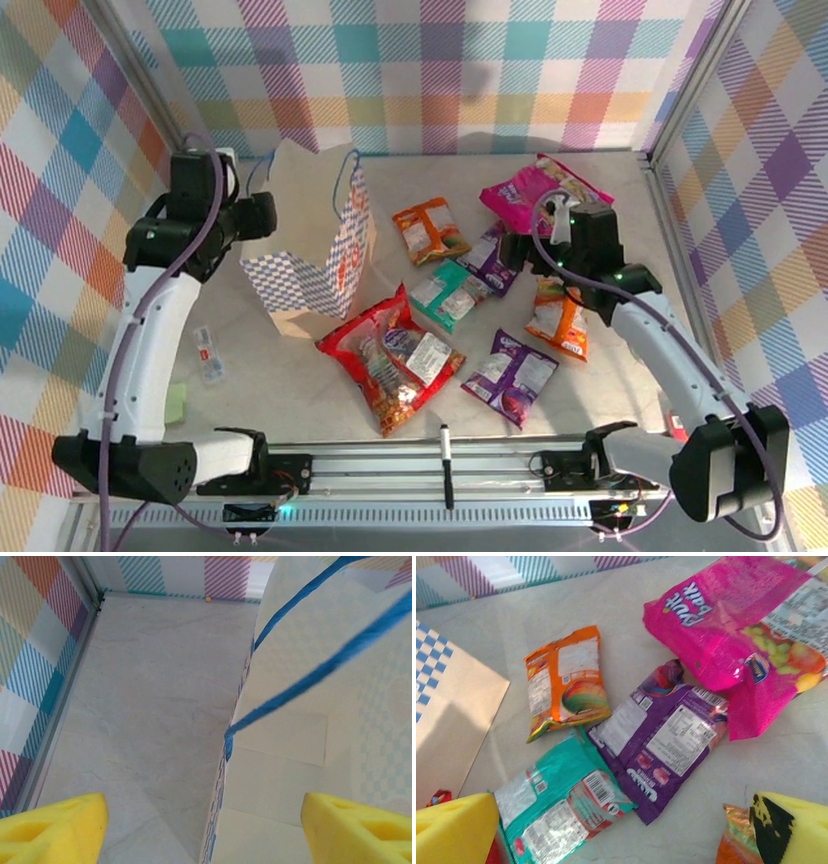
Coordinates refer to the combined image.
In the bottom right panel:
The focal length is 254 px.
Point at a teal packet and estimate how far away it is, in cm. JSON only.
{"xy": [554, 803], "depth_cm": 27.4}
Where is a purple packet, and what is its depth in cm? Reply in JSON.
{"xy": [664, 739], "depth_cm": 26.7}
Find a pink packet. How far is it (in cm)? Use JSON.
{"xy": [725, 627], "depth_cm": 25.7}
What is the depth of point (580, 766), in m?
0.29
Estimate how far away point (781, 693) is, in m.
0.22
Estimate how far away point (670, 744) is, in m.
0.27
